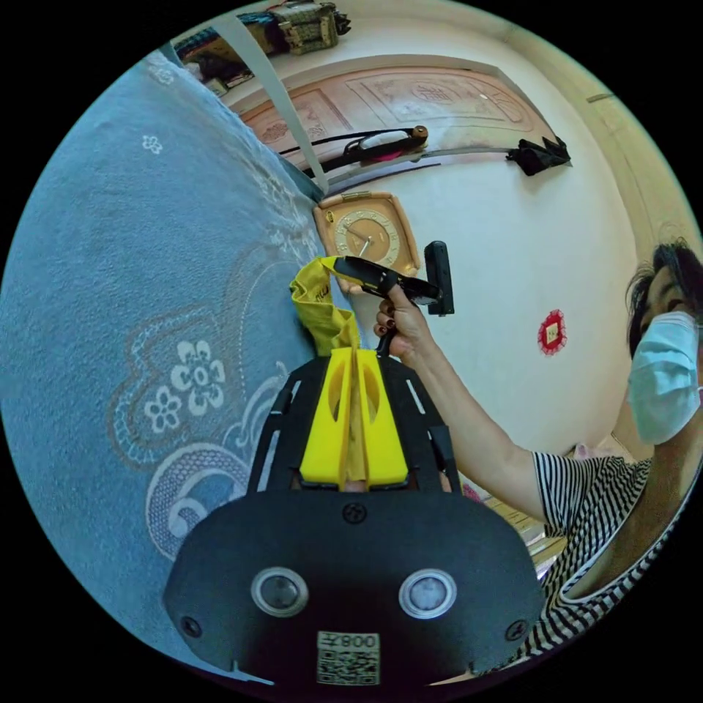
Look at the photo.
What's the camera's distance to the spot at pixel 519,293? 120.0 cm.
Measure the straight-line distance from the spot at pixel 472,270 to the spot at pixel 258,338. 143.8 cm.
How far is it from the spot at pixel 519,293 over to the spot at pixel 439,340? 74.9 cm.
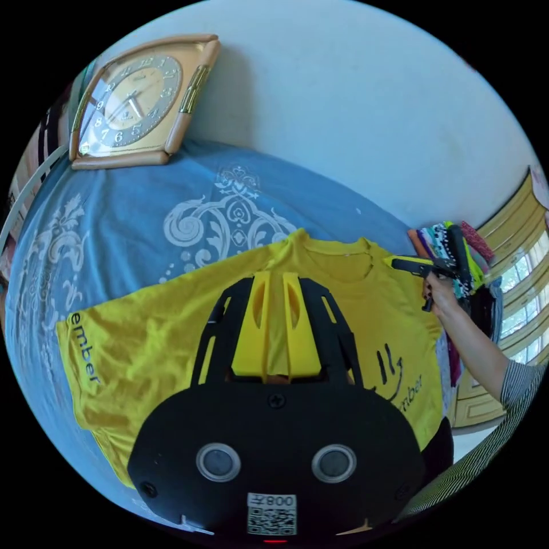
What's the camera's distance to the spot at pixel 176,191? 42.7 cm.
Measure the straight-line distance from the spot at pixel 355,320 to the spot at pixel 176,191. 73.7 cm.
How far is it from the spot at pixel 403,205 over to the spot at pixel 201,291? 148.6 cm.
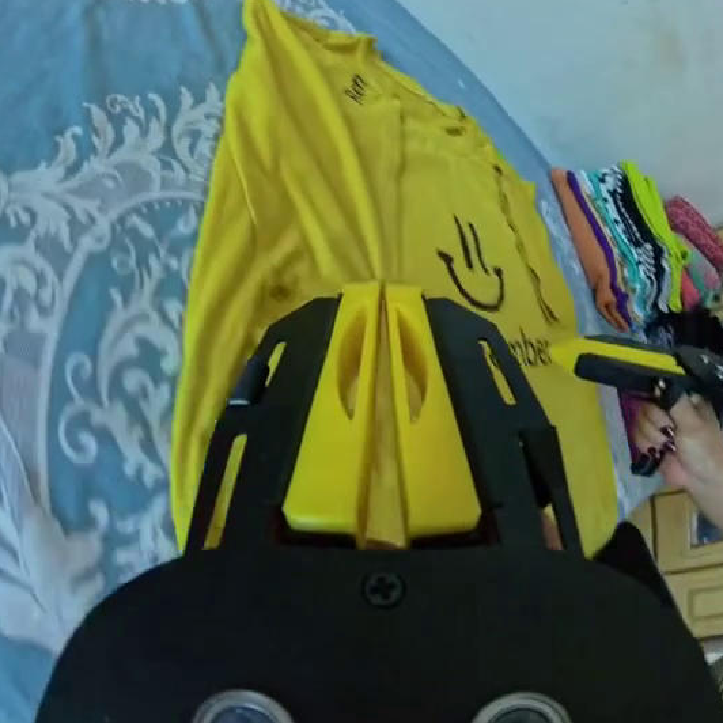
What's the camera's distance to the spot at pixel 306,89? 43.2 cm.
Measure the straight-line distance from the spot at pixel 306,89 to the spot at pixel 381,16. 55.9 cm.
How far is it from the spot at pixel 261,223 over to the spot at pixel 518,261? 62.6 cm.
